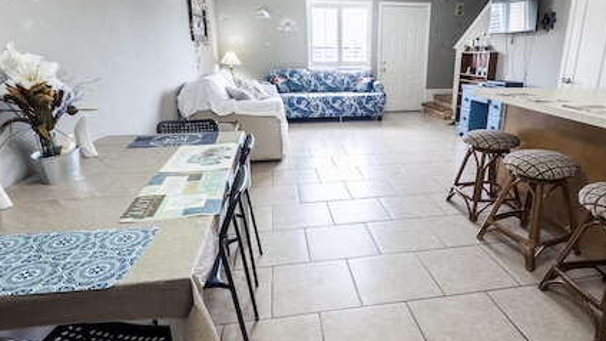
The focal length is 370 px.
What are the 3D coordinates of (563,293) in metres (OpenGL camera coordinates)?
(1.42, -0.67, -1.86)

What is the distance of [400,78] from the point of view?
299 inches

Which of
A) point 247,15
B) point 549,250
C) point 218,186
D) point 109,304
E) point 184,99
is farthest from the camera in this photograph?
point 247,15

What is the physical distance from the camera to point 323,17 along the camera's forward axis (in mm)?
7334

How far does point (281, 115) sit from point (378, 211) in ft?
6.10

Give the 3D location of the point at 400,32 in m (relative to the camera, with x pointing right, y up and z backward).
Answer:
(1.99, 2.76, -7.38)

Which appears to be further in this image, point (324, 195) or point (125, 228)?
point (324, 195)

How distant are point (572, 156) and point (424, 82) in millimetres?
5731

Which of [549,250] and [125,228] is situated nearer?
[125,228]

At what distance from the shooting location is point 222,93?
4.45 meters

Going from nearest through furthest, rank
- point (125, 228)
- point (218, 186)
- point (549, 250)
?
point (125, 228) < point (218, 186) < point (549, 250)

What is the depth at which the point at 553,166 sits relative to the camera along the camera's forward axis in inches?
77.3

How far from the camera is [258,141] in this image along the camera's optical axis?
4316 millimetres

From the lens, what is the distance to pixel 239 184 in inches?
60.0

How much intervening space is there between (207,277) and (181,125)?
168 centimetres

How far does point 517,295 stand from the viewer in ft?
6.09

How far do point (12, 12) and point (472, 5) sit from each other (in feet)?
25.3

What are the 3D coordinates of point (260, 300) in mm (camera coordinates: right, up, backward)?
(-212, -683, -1994)

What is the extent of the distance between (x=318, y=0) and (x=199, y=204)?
6769mm

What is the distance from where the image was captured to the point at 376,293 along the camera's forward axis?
1.98 meters

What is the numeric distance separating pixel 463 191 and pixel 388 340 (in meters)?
2.07

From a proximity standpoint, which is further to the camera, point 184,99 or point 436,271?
point 184,99

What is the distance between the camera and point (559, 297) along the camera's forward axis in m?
1.83
